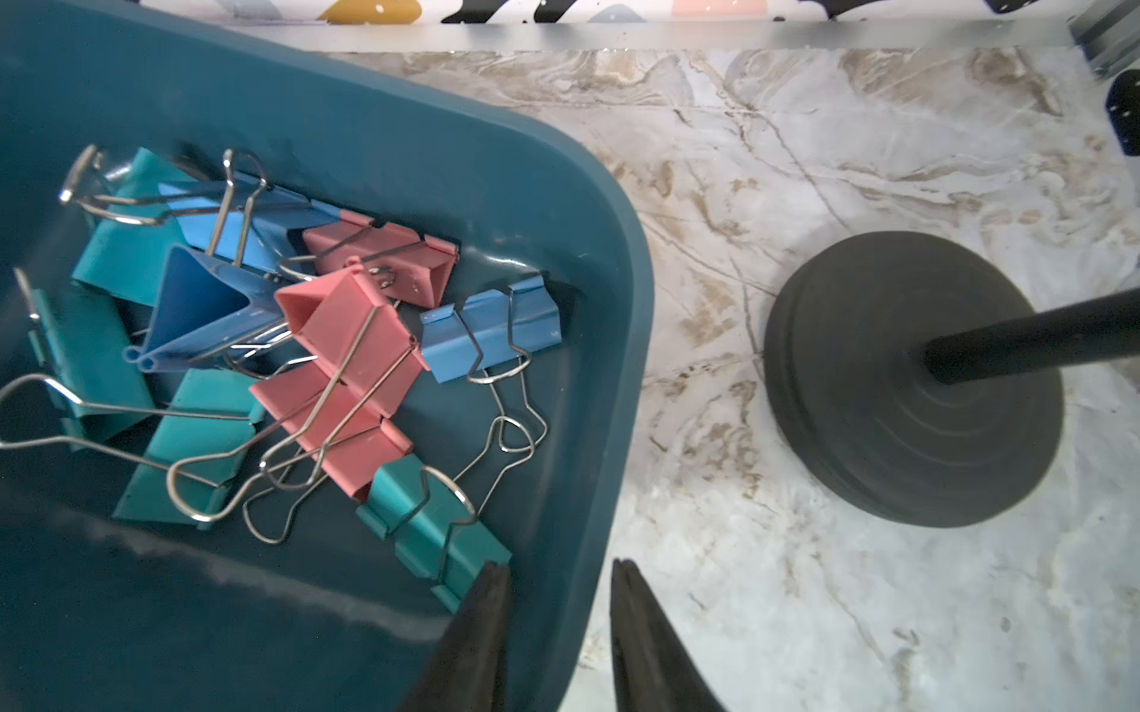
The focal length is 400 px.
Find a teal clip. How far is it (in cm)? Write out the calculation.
Pixel: (431, 529)
Edges: (399, 559), (459, 501)
Size in pixels = √((459 − 399)² + (559 − 501)²) = 83 px
Actual size ≈ 2.7 cm
Distance from the camera = focal length × actual size / size in pixels = 400 × 2.7 / 83 = 13.0 cm
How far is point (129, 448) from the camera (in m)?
0.149
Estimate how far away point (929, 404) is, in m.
0.146
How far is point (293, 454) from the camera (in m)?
0.151
